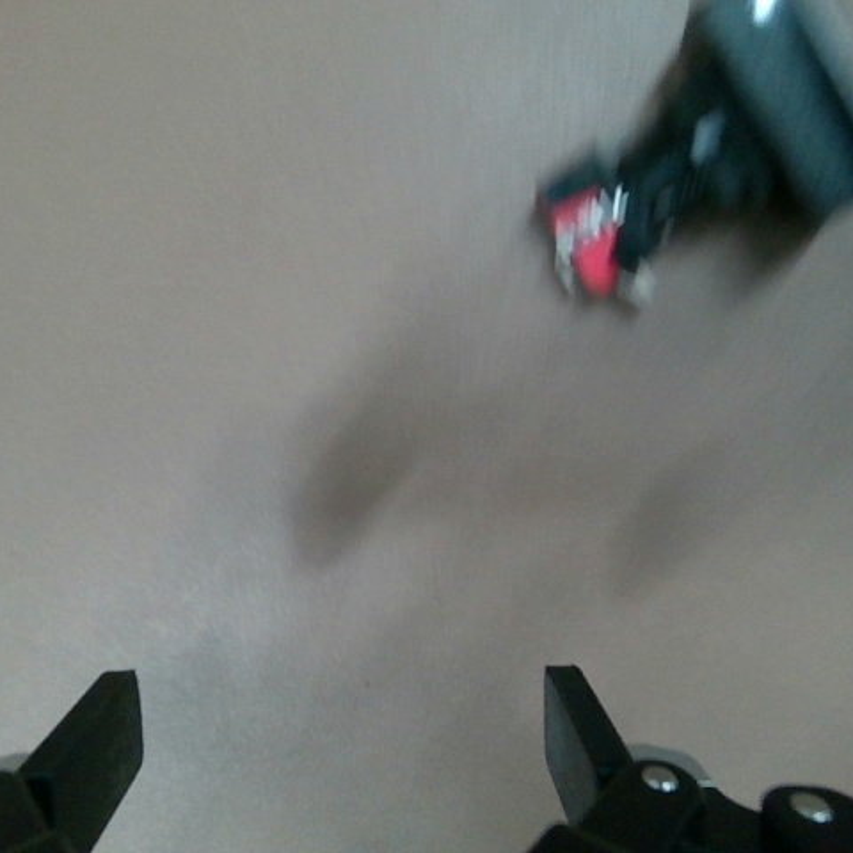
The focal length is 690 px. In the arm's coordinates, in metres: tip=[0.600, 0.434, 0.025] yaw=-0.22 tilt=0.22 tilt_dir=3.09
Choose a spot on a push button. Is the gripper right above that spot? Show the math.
Push button: pixel (704, 169)
Spot straight below the gripper: (370, 628)
Offset right in the image ~ 0.077 m
Offset up in the image ~ 0.115 m
Image right, in the arm's axes = (cos(yaw), sin(yaw)) = (cos(-0.22), sin(-0.22)) = (0.976, -0.218)
Image up, in the arm's axes = (-sin(yaw), cos(yaw)) = (0.218, 0.976)
Move = offset right * image right + offset up * image up = 0.077 * (0.976, -0.218) + 0.115 * (0.218, 0.976) = (0.100, 0.095) m
Target = tip + move = (0.600, 0.434) + (0.100, 0.095) = (0.700, 0.529) m
Distance to move = sqrt(0.100**2 + 0.095**2) = 0.138 m
Lined up (within 0.02 m)? 0.138 >= 0.02, so no
